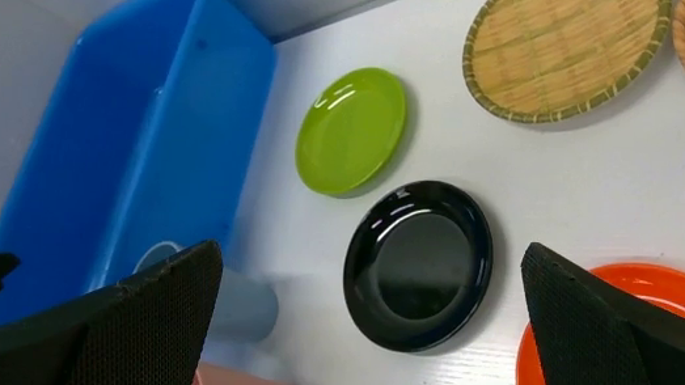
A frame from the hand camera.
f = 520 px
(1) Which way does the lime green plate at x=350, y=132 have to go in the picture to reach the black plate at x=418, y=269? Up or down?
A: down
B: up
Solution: A
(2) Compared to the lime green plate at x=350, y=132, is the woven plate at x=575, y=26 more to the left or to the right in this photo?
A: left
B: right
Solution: B
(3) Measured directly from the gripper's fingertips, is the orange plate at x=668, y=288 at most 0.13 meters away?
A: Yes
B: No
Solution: B
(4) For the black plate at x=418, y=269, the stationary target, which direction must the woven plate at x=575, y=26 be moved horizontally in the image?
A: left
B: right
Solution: A
